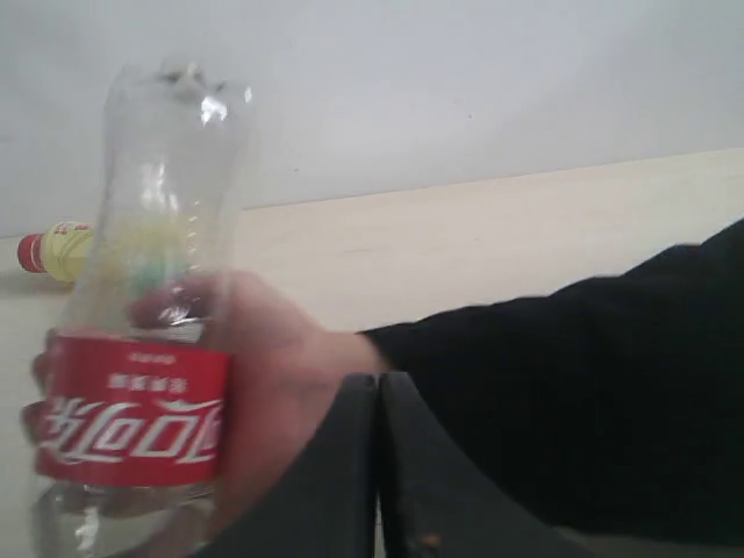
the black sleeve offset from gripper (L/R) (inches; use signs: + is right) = +2.8
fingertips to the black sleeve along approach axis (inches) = 2.2
